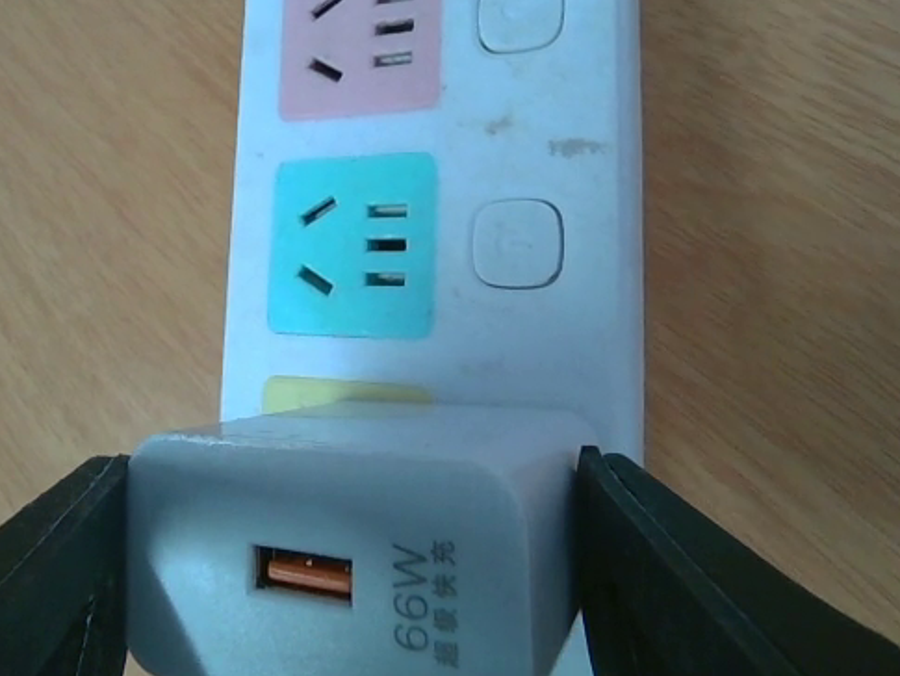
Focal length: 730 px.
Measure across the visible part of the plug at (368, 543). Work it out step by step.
Physical span ≈ 5.1 cm
Opposite edges: (128, 545), (570, 542)
Span in pixels = √((570 − 128)² + (545 − 542)²) = 442 px
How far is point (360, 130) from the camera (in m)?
0.14
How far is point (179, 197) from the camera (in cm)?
19.3
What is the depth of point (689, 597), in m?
0.06
